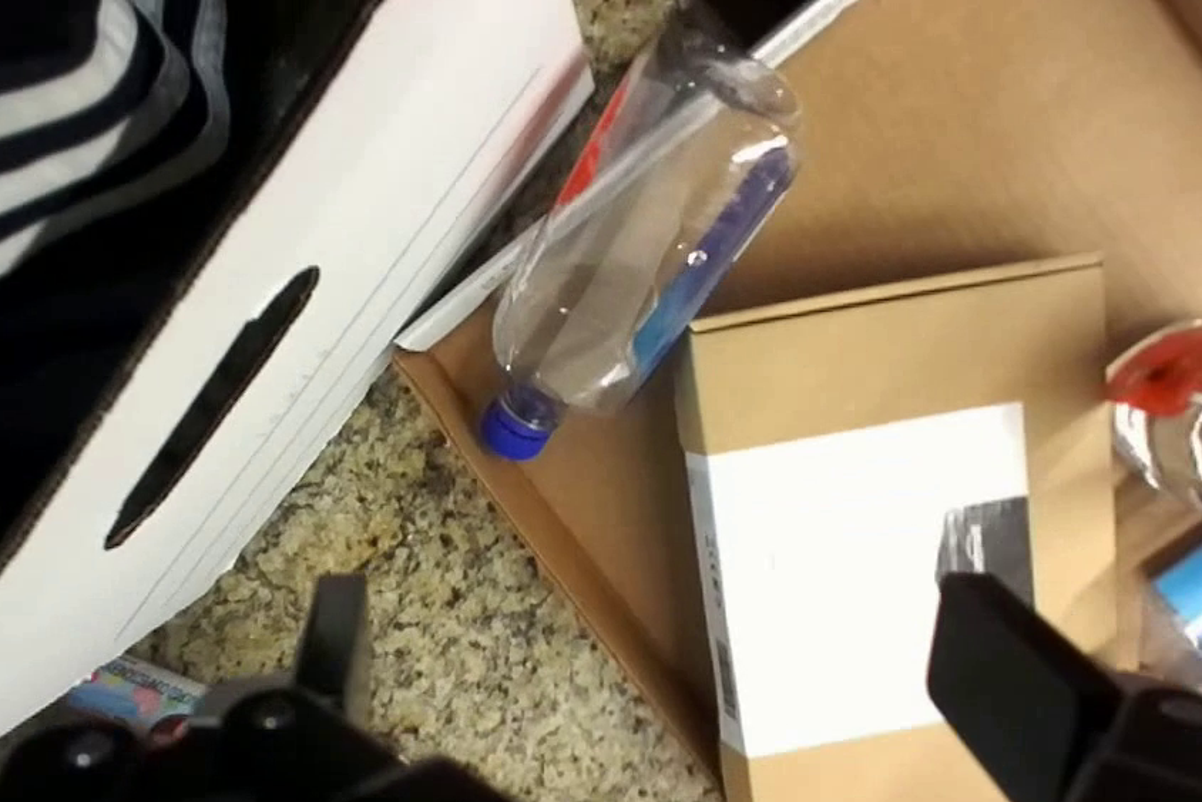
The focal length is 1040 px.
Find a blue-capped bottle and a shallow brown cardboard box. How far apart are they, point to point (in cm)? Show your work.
Blue-capped bottle: pixel (597, 306), depth ~ 38.8 cm
Shallow brown cardboard box: pixel (1054, 130), depth ~ 41.3 cm
Offset in the image plane ~ 19.8 cm
Depth offset = 41.3 - 38.8 = 2.5 cm
Straight-line distance = sqrt(offset in the image plane**2 + depth offset**2) = sqrt(19.8**2 + 2.5**2) = 20.0 cm
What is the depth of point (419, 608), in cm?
51.0
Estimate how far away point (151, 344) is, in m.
0.228
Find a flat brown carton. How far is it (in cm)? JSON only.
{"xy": [869, 348], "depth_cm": 40.0}
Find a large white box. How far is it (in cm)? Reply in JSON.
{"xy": [400, 187], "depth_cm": 29.6}
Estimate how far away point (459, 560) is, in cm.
50.2
